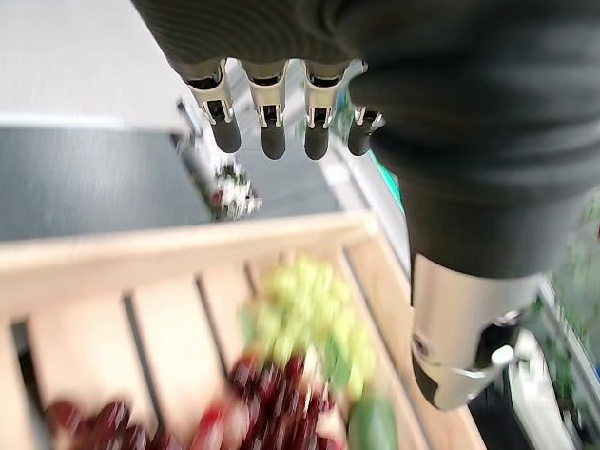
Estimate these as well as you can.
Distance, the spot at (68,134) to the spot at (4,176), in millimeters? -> About 80 mm
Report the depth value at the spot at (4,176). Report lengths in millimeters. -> About 258 mm
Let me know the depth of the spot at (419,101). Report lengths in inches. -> About 2 in
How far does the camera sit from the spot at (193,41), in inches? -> About 3 in
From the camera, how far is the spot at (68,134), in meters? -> About 0.32 m
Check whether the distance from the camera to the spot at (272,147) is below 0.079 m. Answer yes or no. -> No
